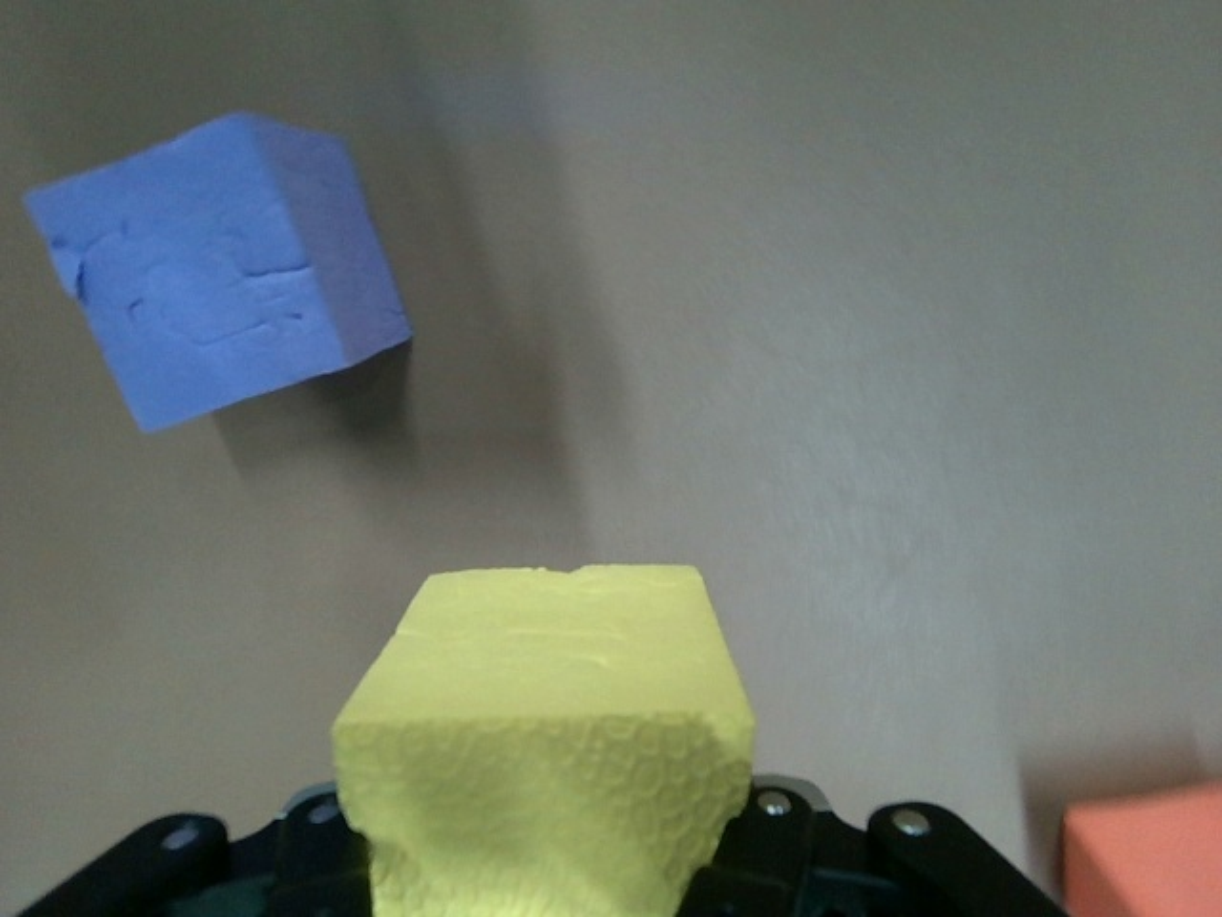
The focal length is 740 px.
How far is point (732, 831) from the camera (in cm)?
10.7
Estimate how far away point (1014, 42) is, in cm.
21.0
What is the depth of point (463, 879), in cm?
10.7
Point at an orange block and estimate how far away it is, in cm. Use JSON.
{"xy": [1142, 854], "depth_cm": 26.0}
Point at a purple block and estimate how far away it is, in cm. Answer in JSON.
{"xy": [218, 256], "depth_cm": 17.4}
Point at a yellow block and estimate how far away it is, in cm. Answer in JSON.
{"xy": [545, 736], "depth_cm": 10.3}
